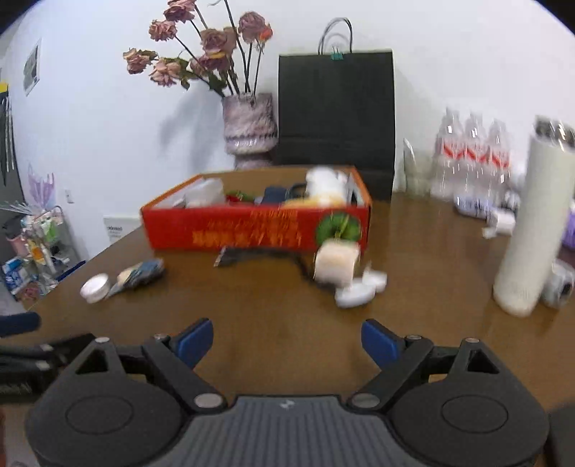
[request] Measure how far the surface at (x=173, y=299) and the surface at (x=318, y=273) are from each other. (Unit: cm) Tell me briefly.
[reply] As the crow flies, the surface at (x=173, y=299) to the surface at (x=318, y=273) is 16.6 cm.
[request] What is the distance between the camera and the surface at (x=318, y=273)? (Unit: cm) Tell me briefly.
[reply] In this image, the depth of the surface at (x=318, y=273) is roughly 29.0 cm.
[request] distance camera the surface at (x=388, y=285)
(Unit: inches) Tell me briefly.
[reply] The surface at (x=388, y=285) appears at a camera distance of 11.1 in.
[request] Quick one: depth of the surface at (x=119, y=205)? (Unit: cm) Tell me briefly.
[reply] Looking through the camera, the surface at (x=119, y=205) is about 99.3 cm away.
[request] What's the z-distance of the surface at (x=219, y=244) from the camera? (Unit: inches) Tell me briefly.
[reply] From where the picture was taken, the surface at (x=219, y=244) is about 14.0 in away.
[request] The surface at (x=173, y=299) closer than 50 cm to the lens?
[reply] yes
